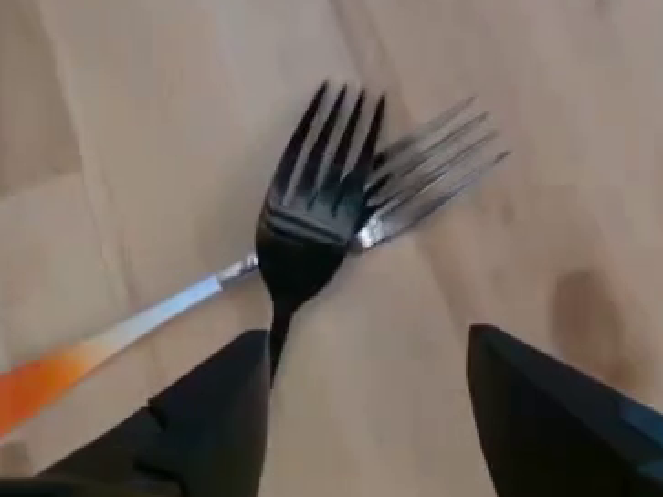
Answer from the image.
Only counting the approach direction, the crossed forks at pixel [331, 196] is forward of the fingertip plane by 1.9 in.
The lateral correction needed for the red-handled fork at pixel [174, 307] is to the left.
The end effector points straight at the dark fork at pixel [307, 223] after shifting 0.5 in to the left and 0.4 in up.
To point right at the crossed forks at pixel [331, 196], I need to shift 0.2 in to the left and 0.6 in up.
